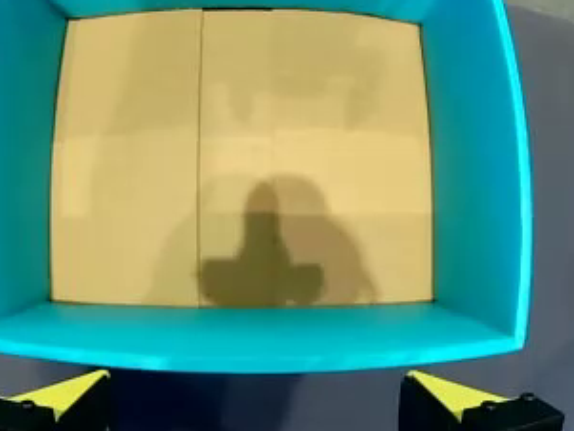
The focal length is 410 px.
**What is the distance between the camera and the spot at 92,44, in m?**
about 0.335 m

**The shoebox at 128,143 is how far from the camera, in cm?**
about 33.6 cm

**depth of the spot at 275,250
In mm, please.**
about 342 mm

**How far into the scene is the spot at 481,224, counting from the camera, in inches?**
about 10.6 in

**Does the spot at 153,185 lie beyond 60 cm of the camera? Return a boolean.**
false

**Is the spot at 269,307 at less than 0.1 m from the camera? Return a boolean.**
false

